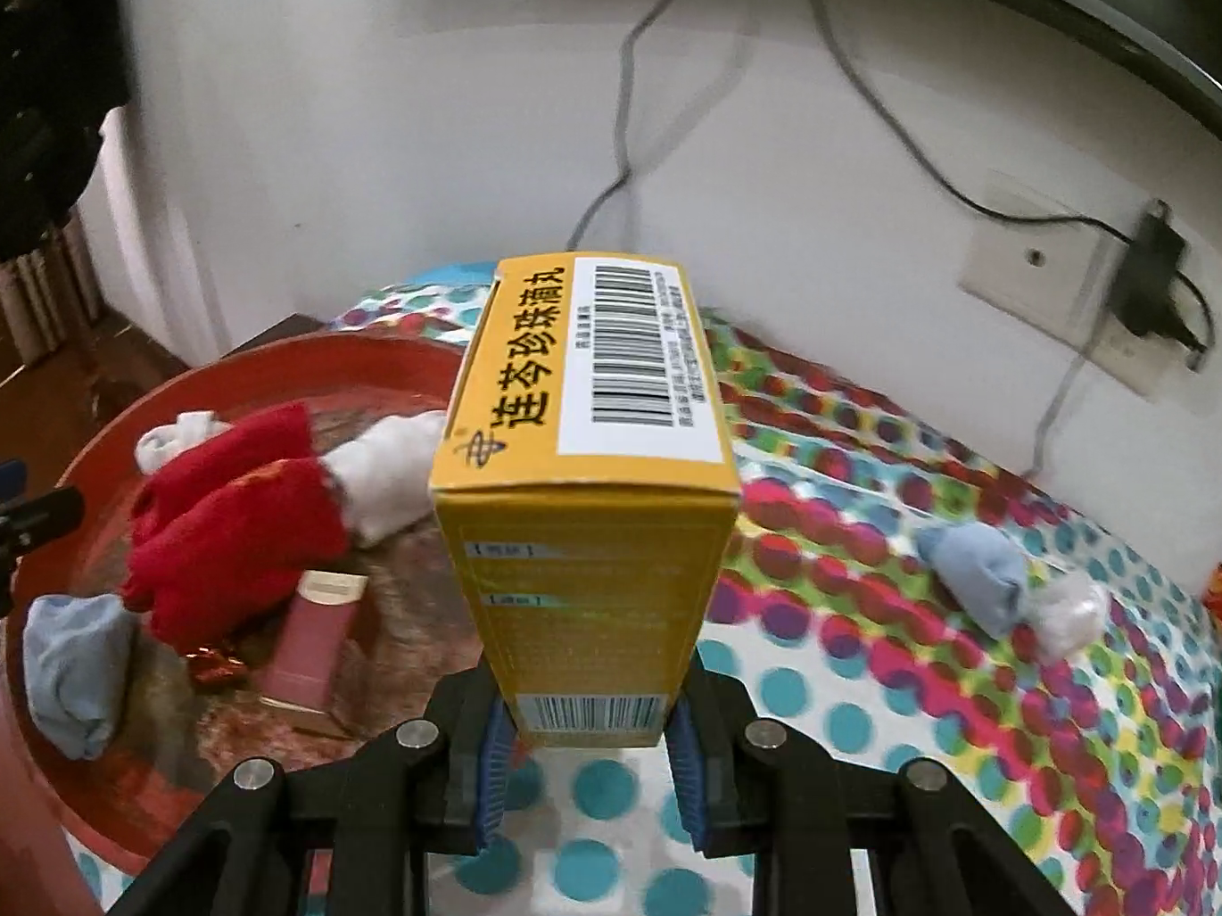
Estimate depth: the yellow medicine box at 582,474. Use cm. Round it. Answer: Approximately 5 cm.
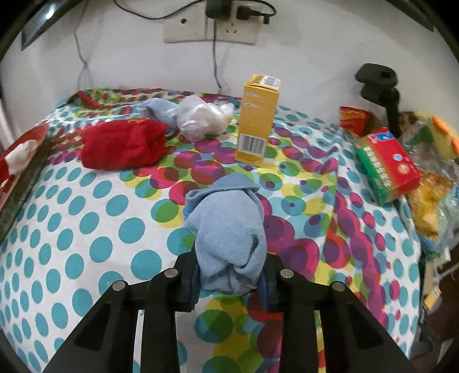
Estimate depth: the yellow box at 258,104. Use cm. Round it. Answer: Approximately 13 cm.
